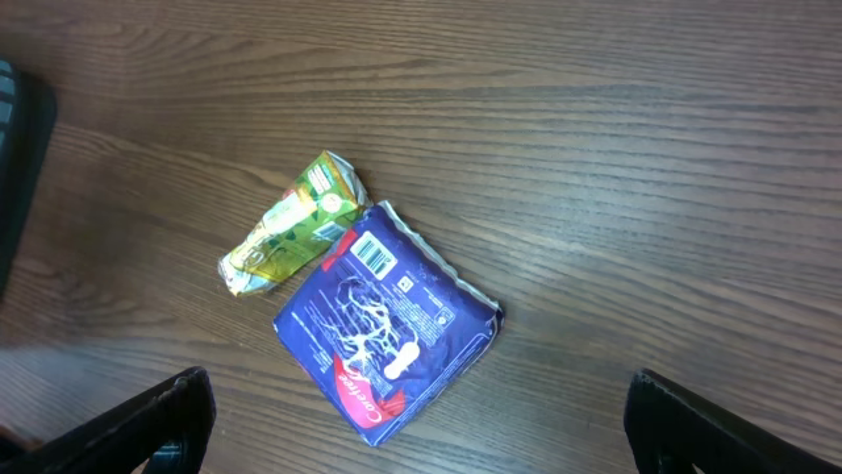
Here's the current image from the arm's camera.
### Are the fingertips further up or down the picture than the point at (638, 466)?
The fingertips are further up in the picture.

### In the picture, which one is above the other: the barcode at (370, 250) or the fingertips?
The barcode at (370, 250) appears above the fingertips in the picture.

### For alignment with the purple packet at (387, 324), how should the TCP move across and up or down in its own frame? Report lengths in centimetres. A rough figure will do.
It's 2 centimetres to the left and 10 centimetres down.

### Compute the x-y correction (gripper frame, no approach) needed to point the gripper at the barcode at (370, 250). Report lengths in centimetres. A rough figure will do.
The alignment correction needed for the barcode at (370, 250) in the tool frame is 3 centimetres to the left and 6 centimetres down.

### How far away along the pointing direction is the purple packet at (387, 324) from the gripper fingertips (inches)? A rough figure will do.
6 inches.

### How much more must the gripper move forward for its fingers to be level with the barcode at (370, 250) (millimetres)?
191 millimetres ahead.

